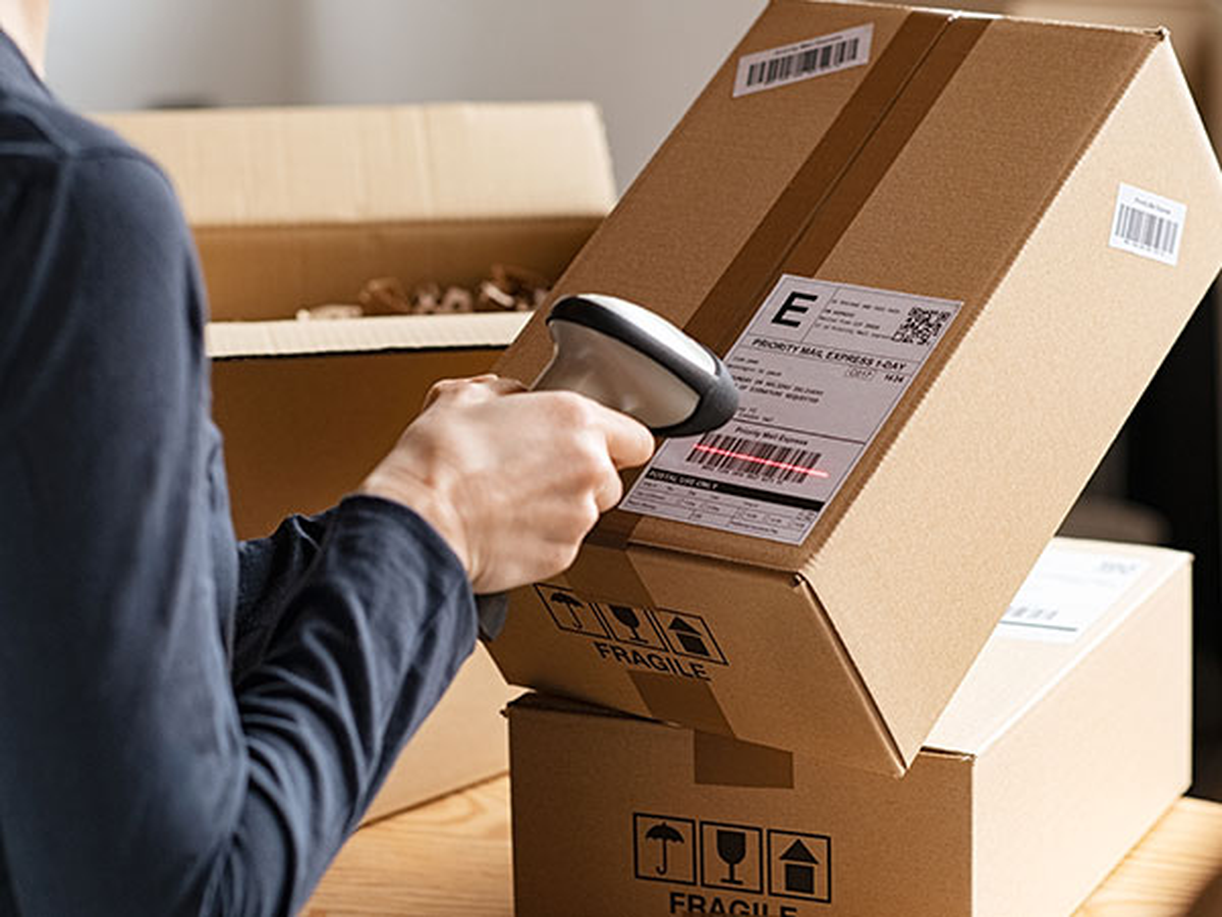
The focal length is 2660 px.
depth from camera for the box flap near (377,164)

6.0 feet.

Do you think the handheld barcode scanner near (628,382) or the spot at pixel (575,192) is closer to the camera?

The handheld barcode scanner near (628,382).

the spot at pixel (1041,594) vs the barcode label on box side near (795,410), which is further away

The spot at pixel (1041,594).

